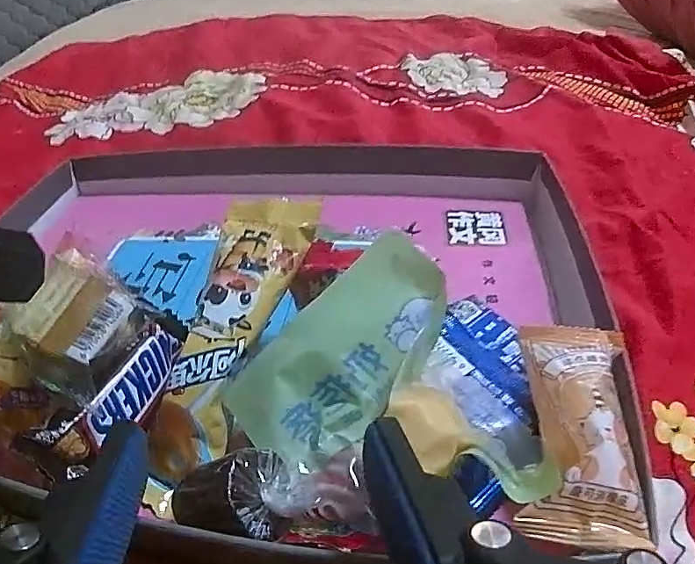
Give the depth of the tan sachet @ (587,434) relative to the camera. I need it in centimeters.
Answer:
12.8
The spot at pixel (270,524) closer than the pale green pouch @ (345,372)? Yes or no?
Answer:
Yes
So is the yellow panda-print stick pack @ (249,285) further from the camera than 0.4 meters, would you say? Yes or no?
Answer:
No
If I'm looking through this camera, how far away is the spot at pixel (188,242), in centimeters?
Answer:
28.0
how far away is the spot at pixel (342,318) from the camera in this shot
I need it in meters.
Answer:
0.163
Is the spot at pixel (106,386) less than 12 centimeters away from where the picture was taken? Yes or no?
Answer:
No
